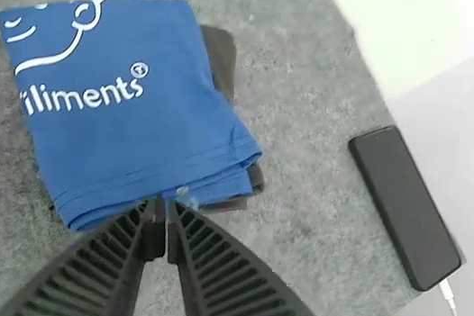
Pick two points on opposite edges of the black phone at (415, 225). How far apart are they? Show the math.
True size ≈ 16.4 cm
Endpoints: (372, 131), (440, 280)
Apparent size = sqrt((440 - 372)^2 + (280 - 131)^2) = 164 px
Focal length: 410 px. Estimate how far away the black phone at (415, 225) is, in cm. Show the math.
Distance = focal length * true size / apparent size = 410 * 16.4 / 164 = 41.0 cm
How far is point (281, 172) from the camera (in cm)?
37.6
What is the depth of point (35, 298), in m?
0.085
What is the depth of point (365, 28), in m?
0.508
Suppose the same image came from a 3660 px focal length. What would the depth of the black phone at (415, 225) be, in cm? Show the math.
Distance = focal length * true size / apparent size = 3660 * 16.4 / 164 = 366.0 cm
